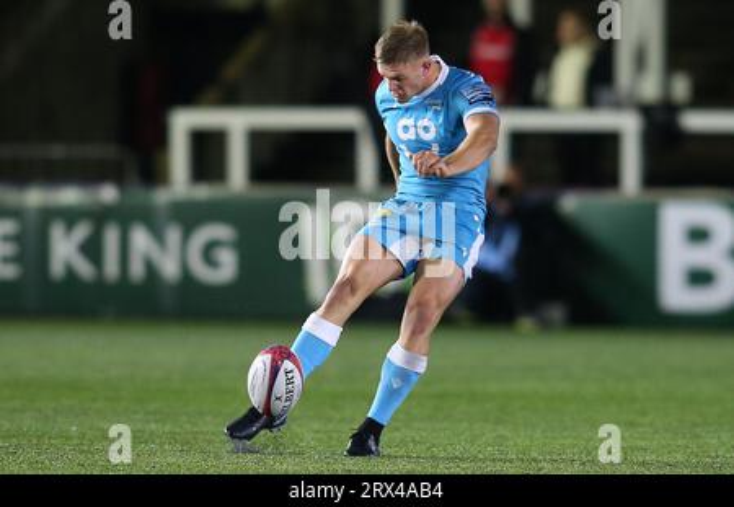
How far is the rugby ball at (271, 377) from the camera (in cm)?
940.6
